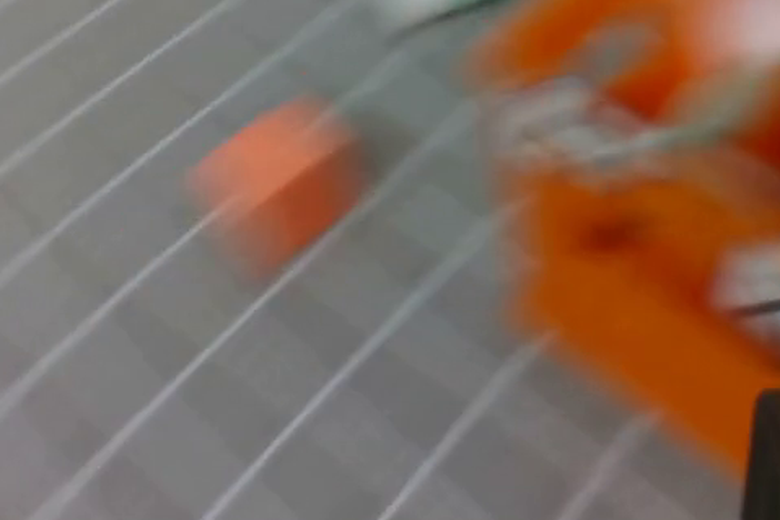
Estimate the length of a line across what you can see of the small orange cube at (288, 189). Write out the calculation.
True span: about 5.2 cm
Opposite edges: (243, 128), (321, 233)
Span in the image = sqrt((321 - 243)^2 + (233 - 128)^2) = 131 px
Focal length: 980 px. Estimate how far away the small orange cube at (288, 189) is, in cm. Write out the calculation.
Distance = focal length * true span / span in the image = 980 * 5.2 / 131 = 38.9 cm
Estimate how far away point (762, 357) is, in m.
0.287
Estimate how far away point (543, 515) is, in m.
0.329
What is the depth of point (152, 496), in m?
0.347
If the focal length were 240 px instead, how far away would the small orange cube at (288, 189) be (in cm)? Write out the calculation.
Distance = focal length * true span / span in the image = 240 * 5.2 / 131 = 9.5 cm
